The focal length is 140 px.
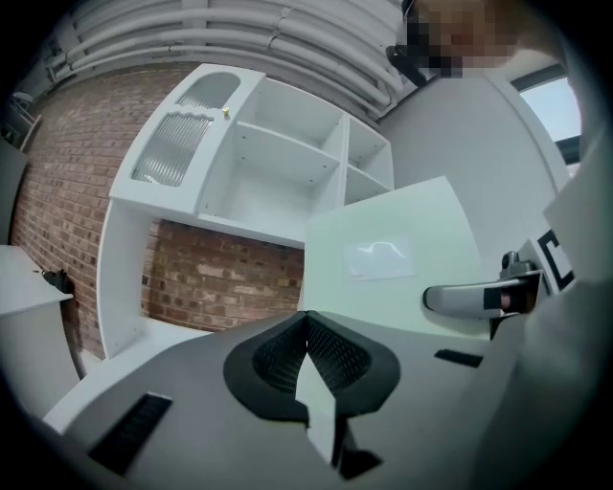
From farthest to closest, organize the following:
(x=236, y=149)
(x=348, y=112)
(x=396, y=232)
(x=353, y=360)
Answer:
(x=348, y=112) > (x=236, y=149) > (x=396, y=232) > (x=353, y=360)

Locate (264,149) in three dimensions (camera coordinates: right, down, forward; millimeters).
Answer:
(-152, -346, 469)

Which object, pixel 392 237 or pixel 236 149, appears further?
pixel 236 149

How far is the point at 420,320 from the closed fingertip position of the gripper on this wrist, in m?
0.117

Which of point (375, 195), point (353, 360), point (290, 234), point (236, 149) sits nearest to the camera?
point (353, 360)

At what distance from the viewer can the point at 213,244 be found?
579 mm

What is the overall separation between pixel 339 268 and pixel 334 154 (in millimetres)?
543

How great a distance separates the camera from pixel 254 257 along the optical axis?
650 millimetres

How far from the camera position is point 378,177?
66.9 centimetres

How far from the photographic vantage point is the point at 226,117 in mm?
319

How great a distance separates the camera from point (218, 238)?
591 mm

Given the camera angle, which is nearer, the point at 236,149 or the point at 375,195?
the point at 236,149

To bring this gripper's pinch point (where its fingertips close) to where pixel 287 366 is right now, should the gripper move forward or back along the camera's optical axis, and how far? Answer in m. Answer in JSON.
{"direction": "back", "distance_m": 0.038}

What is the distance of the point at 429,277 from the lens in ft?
0.416

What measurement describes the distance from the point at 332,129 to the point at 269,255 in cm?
71.0

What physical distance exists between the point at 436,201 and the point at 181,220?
671mm

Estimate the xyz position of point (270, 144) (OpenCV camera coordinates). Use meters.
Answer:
(-0.122, -0.344, 0.436)

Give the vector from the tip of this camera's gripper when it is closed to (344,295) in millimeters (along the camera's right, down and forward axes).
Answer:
(43, 17, 74)

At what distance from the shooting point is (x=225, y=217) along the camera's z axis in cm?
54.8

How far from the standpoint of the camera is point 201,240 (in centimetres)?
56.0

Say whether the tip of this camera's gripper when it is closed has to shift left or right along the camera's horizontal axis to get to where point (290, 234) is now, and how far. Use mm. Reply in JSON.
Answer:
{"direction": "left", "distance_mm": 51}

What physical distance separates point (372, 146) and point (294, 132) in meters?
0.434

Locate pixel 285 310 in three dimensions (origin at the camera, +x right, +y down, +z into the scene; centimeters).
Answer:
(-10.2, 34.5, 69.6)

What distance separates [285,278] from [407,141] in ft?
4.367

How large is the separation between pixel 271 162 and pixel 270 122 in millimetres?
318

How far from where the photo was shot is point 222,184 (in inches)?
18.30

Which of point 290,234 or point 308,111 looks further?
point 308,111
